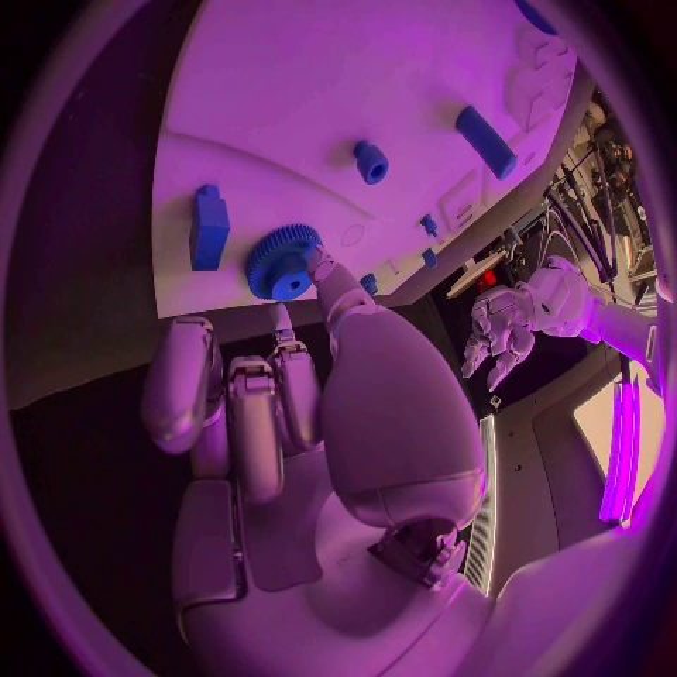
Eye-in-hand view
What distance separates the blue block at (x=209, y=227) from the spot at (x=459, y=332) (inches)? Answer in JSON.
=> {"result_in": 114.4}
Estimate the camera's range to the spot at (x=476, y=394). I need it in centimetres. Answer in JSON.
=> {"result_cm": 213.7}
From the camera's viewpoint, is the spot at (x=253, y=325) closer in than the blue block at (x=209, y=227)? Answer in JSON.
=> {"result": false}
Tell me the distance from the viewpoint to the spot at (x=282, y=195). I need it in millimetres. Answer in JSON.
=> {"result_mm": 91}
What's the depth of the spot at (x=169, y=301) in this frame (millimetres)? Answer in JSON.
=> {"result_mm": 103}
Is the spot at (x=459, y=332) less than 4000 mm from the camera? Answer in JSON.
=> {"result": true}
